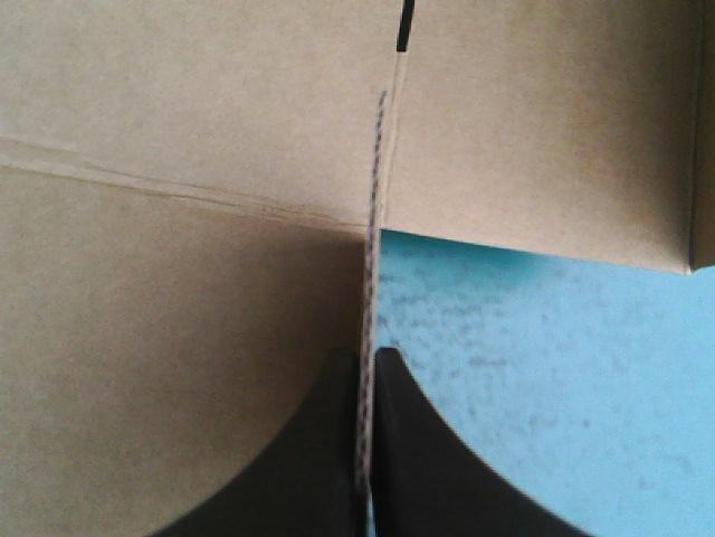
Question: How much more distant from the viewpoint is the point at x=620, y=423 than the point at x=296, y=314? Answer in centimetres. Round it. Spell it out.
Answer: Three centimetres.

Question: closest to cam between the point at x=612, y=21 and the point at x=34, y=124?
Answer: The point at x=34, y=124.

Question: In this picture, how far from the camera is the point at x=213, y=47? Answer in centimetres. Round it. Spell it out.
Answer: Nineteen centimetres.

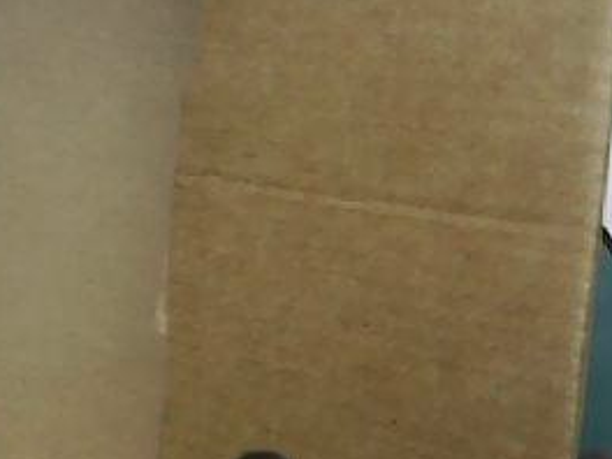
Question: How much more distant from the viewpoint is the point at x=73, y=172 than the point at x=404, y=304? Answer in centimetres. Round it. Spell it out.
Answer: Nine centimetres.

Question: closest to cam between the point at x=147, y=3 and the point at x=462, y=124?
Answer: The point at x=462, y=124.

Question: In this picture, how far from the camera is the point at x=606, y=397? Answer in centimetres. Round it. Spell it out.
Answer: Thirty-one centimetres.

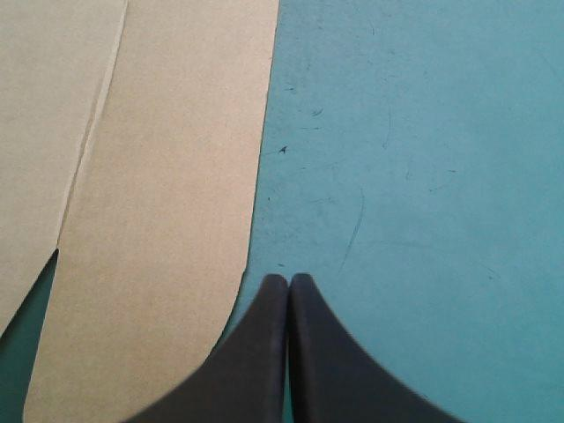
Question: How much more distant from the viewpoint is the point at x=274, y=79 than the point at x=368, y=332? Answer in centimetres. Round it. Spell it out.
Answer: Five centimetres.

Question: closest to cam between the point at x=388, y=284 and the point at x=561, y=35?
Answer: The point at x=388, y=284.

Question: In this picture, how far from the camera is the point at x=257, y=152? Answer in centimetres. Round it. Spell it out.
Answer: Twenty-six centimetres.

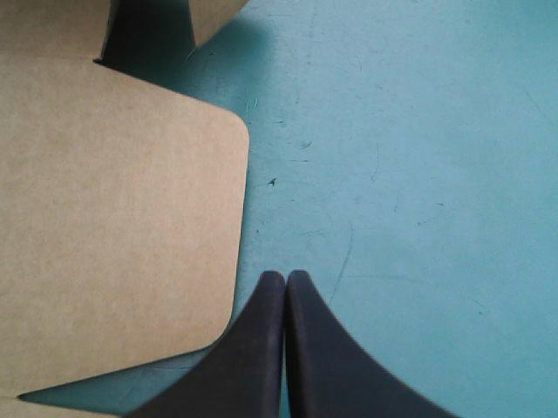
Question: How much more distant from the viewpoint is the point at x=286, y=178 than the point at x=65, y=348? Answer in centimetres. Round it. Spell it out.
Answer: Five centimetres.

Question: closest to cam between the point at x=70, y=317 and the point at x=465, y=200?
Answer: The point at x=70, y=317.

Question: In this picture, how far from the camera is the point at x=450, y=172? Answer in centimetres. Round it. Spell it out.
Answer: Twenty-seven centimetres.

